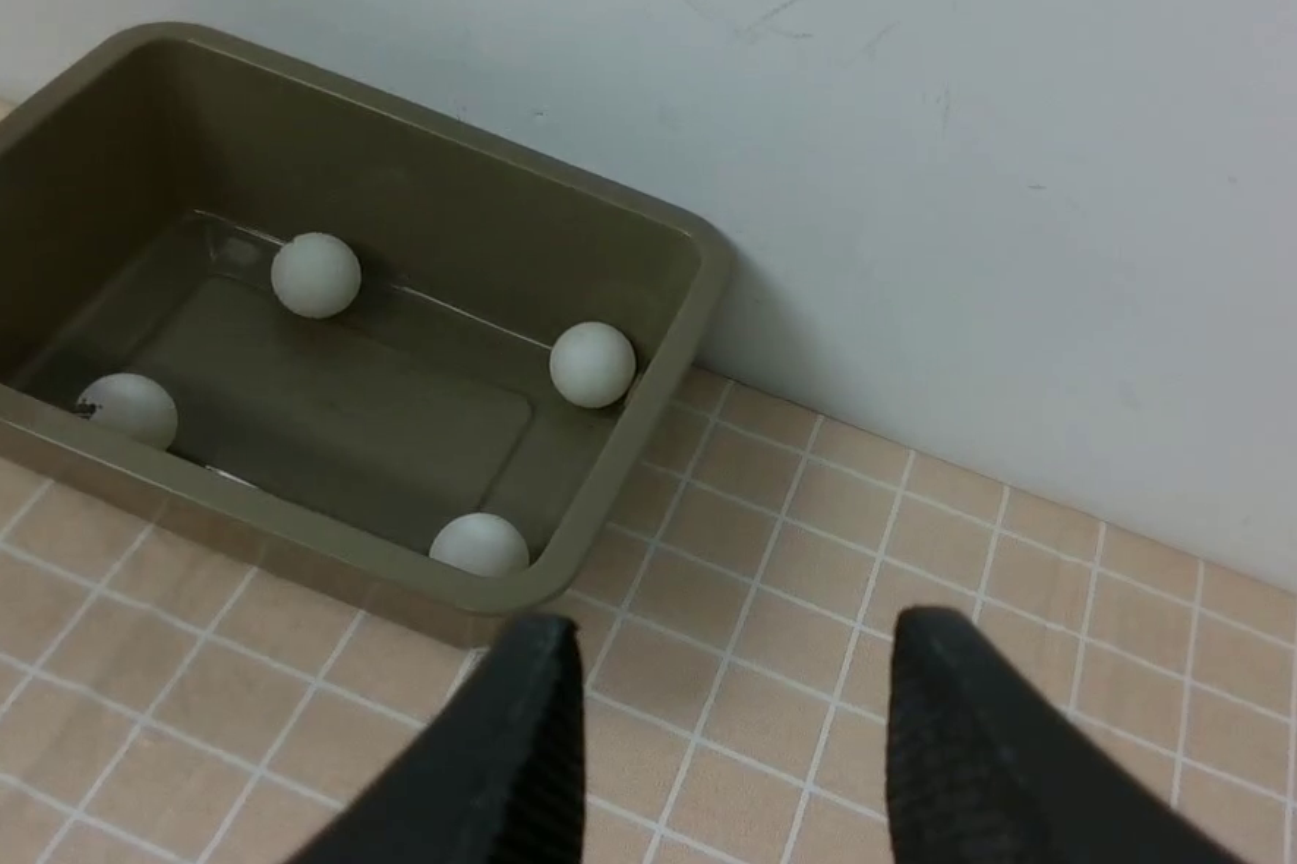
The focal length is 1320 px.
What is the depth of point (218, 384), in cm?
60.4
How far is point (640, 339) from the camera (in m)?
0.633
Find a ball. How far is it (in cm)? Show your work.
Location: (592, 356)
Opposite edges: (562, 395), (621, 336)
Size in the image = sqrt((621 - 562)^2 + (395 - 336)^2) = 83 px
Real size ≈ 3.9 cm
Depth = focal length * real size / size in the image = 1320 * 3.9 / 83 = 62.0 cm
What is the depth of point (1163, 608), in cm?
62.4
